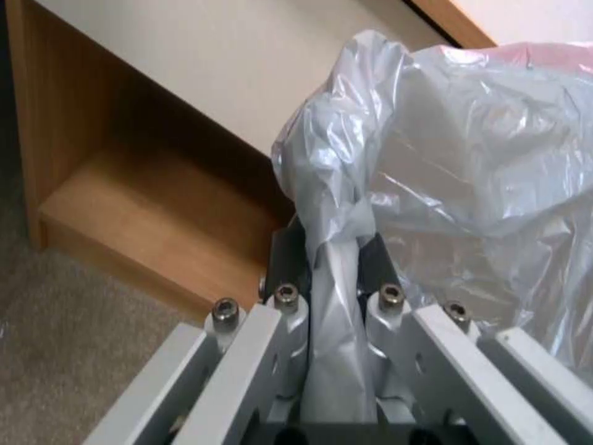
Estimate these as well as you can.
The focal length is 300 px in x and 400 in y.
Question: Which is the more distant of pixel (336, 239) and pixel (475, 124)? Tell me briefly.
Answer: Pixel (475, 124) lies farther out.

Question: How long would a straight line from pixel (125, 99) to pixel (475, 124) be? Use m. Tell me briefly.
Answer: Estimated: 0.534 m.

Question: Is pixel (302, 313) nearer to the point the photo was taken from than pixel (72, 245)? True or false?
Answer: True.

